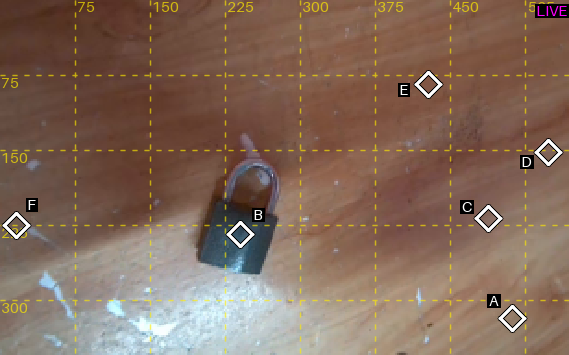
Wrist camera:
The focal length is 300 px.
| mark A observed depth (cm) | 24.2 |
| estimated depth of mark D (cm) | 22.7 |
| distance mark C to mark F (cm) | 26.8 |
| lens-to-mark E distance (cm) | 18.0 |
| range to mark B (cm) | 13.8 |
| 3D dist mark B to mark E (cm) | 13.2 |
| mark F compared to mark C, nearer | mark F |
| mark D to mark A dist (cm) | 12.3 |
